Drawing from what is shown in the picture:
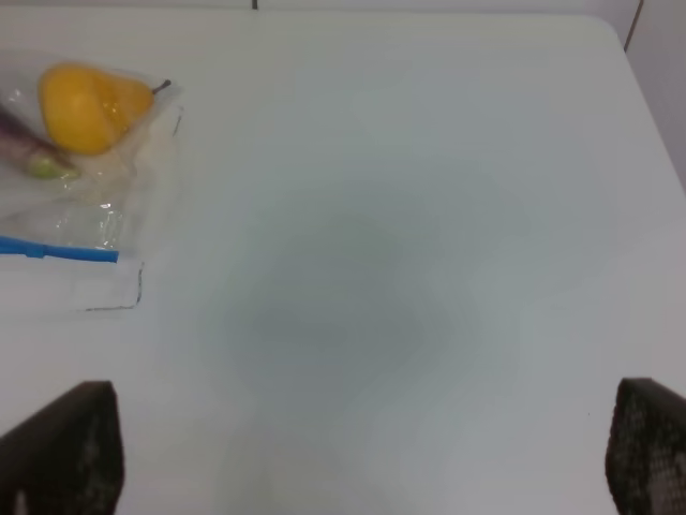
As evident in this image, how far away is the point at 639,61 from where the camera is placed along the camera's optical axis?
696 millimetres

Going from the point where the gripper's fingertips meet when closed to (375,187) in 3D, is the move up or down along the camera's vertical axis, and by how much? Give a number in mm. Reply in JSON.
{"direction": "up", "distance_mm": 87}

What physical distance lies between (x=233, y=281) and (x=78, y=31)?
1.190 feet

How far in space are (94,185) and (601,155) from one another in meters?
0.412

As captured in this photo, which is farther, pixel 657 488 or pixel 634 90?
pixel 634 90

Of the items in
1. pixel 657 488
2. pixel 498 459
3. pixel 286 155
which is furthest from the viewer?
pixel 286 155

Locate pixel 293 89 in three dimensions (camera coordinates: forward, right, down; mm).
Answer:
(601, -48, -155)

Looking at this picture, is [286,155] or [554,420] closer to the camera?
[554,420]

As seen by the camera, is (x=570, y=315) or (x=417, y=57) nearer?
(x=570, y=315)

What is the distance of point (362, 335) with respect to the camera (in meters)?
0.429

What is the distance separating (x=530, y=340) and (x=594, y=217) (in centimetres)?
13.3

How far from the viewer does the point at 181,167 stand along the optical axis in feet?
1.738

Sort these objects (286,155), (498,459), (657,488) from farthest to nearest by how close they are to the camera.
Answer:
(286,155)
(498,459)
(657,488)

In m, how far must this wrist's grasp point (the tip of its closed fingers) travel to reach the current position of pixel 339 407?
0.283

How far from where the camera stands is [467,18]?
686mm

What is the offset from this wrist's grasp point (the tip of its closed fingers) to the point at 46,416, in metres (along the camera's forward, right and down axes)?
(-0.016, -0.050, -0.005)

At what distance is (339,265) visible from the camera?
1.534 ft

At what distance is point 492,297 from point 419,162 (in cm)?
14.4

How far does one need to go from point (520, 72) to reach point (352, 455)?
1.361ft

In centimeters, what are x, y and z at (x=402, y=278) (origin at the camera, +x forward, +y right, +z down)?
(46.1, 4.0, 1.4)

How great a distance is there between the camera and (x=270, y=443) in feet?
1.248

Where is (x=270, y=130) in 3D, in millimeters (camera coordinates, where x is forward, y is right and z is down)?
(562, -64, -110)

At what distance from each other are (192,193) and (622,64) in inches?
16.89

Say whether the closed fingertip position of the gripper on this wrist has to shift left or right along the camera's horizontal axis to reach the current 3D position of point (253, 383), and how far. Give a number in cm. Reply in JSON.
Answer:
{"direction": "left", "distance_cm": 5.9}

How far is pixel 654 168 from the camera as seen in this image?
0.541 m

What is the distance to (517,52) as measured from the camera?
0.647 metres

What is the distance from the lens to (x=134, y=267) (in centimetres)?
46.3
